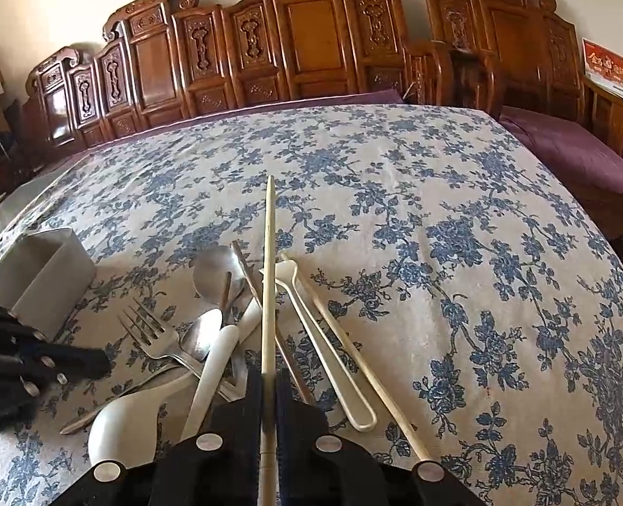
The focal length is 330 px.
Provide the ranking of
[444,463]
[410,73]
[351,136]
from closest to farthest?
[444,463] < [351,136] < [410,73]

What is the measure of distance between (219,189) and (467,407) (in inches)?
13.28

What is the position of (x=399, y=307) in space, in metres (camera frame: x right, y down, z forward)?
(0.060, 0.035, 0.212)

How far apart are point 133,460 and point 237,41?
55.14 inches

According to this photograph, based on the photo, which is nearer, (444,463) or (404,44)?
(444,463)

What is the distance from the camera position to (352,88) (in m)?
1.147

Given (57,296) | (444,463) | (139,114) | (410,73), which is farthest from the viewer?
(139,114)

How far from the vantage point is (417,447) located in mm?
135

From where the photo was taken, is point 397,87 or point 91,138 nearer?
point 397,87

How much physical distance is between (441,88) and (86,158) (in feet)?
2.940

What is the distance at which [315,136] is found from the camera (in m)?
0.485

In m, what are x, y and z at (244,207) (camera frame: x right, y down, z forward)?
(-0.069, -0.049, 0.337)

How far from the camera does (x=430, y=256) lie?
24.8 centimetres

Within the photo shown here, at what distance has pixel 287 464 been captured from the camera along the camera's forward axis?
0.220 feet

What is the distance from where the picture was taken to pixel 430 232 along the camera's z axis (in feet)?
0.890

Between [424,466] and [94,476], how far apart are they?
0.080m

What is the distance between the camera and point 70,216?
41.3 cm

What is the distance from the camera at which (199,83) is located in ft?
3.955

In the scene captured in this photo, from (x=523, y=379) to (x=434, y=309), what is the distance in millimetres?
77

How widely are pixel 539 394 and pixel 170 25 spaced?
1.609 m

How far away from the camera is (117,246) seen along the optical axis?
319 millimetres

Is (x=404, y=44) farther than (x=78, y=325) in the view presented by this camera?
Yes

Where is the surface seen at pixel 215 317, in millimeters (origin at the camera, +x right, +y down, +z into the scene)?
(-66, 45, 218)
